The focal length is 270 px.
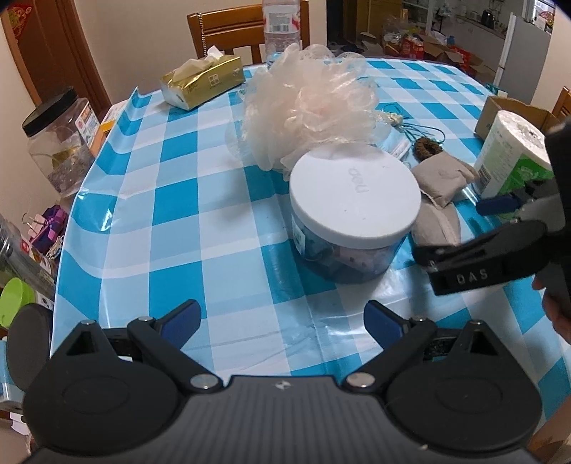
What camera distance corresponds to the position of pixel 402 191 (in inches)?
7.08

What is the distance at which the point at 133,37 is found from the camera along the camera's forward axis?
125.8 centimetres

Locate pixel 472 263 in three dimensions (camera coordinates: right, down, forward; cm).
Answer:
(11.0, 1.3, 12.6)

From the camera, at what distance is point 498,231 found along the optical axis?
133 millimetres

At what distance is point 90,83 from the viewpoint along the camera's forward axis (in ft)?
4.32

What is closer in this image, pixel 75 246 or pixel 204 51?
pixel 75 246

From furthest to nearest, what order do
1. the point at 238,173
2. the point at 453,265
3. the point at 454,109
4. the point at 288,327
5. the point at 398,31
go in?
the point at 398,31 > the point at 454,109 > the point at 238,173 > the point at 288,327 > the point at 453,265

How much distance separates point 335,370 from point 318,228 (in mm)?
107

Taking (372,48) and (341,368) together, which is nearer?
(341,368)

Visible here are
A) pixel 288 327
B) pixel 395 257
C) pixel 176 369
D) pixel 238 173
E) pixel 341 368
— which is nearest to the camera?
pixel 176 369

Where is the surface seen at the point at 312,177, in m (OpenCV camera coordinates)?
(0.021, -0.046, 0.191)

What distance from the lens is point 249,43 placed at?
70.2 cm

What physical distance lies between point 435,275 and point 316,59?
0.21 meters

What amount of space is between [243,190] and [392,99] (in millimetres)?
329

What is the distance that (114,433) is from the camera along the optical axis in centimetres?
3.5

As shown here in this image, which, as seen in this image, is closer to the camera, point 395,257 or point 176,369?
point 176,369

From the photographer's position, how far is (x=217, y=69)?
1.280 feet

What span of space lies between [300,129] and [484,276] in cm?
17.1

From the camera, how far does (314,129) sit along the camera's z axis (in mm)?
199

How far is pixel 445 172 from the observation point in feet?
0.82

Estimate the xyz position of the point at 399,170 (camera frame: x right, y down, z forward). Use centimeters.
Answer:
(9.3, -5.5, 19.3)

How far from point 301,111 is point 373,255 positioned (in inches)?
5.01

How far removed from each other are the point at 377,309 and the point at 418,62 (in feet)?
2.47
